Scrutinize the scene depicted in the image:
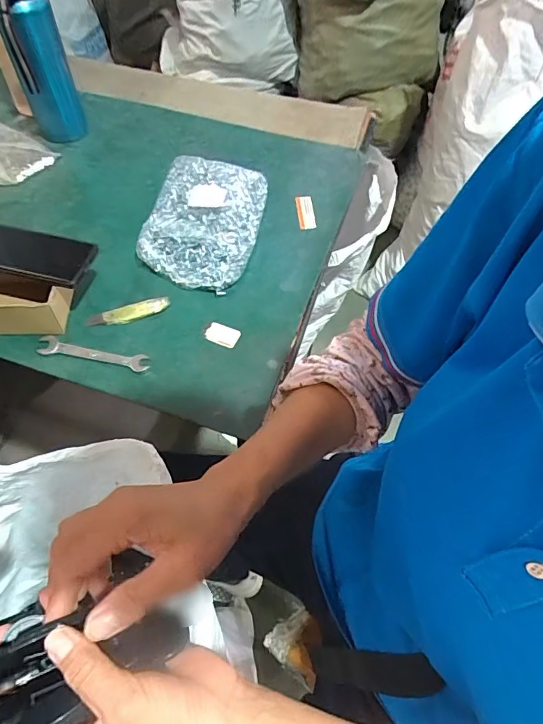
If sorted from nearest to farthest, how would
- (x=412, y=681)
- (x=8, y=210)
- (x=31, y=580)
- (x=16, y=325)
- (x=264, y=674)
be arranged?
(x=412, y=681), (x=16, y=325), (x=31, y=580), (x=8, y=210), (x=264, y=674)

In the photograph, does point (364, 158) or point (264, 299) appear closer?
point (264, 299)

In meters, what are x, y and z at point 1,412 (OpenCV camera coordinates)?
(-0.694, 0.136, 1.093)

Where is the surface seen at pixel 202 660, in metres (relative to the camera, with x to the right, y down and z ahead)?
(-0.043, 0.183, 0.244)

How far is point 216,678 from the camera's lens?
0.767 ft

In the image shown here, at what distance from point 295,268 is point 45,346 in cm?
35.9

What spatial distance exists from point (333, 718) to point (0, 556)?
469 mm

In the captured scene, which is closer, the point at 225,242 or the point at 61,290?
the point at 61,290

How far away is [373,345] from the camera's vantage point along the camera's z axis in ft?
1.223

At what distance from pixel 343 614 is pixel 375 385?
0.756 ft

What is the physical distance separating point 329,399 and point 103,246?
47.0 centimetres

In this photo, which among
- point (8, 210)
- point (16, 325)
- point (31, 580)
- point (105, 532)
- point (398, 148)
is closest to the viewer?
point (105, 532)

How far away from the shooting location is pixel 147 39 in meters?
2.292

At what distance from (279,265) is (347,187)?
21.9 centimetres

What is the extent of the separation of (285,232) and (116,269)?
26.0cm

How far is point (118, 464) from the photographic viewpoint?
0.434 m

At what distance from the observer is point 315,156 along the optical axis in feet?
2.802

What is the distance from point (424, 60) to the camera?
1.394m

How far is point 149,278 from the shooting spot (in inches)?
25.07

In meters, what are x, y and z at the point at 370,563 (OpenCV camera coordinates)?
(0.092, 0.189, 0.390)

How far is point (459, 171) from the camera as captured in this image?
1.249 meters

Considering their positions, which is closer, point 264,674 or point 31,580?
point 31,580

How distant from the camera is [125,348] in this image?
54.5 centimetres
